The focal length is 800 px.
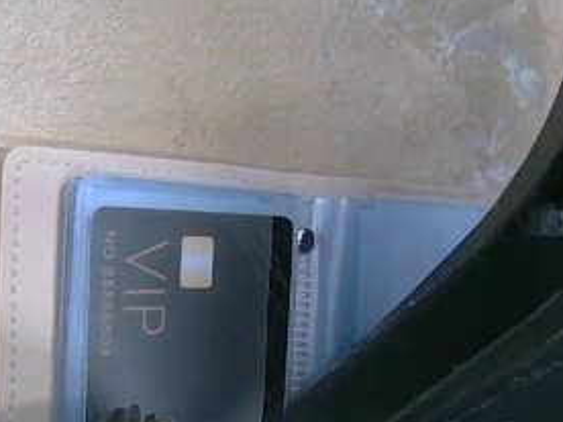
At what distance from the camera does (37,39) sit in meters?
0.154

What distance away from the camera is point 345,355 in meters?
0.188

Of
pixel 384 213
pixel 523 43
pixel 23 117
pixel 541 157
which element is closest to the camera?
pixel 23 117

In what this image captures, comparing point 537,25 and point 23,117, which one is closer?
point 23,117

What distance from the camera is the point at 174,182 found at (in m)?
0.169

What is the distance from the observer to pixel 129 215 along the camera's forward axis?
6.28 inches

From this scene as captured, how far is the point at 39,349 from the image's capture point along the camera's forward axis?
15.2 centimetres

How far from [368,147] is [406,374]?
0.063 metres

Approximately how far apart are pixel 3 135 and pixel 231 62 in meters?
0.059

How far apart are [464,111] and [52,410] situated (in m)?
0.152

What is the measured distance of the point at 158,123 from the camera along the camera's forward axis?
17.3cm

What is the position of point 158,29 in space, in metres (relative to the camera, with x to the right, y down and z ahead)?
(-0.027, -0.038, 0.173)

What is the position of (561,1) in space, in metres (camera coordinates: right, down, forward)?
(0.091, -0.068, 0.281)

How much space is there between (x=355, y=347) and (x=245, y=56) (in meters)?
0.072

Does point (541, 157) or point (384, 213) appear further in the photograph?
point (384, 213)

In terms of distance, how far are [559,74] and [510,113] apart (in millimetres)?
31

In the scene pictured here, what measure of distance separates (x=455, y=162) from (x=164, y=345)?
0.385ft

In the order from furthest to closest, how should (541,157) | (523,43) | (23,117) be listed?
(523,43), (541,157), (23,117)

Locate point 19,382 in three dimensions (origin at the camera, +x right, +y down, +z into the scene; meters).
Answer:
(-0.052, 0.034, 0.150)

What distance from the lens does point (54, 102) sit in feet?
0.512

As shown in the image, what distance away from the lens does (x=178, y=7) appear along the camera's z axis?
0.177 metres

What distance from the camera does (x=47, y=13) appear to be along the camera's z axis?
0.511ft
